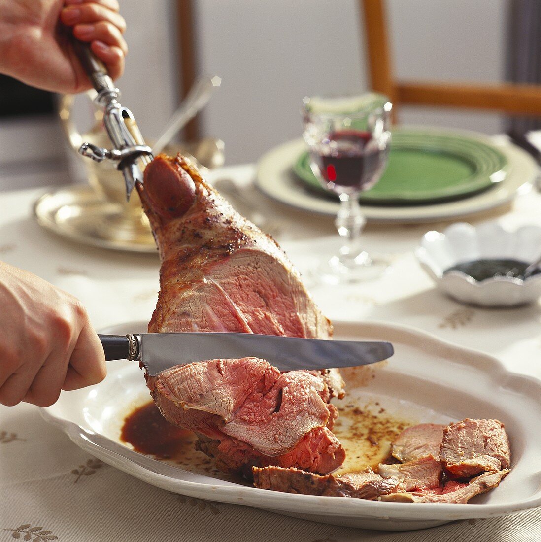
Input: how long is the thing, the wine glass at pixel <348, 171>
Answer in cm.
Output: 17 cm
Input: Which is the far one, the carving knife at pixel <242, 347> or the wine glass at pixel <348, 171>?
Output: The wine glass
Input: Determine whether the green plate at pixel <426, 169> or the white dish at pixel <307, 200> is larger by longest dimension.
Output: The white dish
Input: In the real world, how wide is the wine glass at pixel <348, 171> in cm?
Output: 7 cm
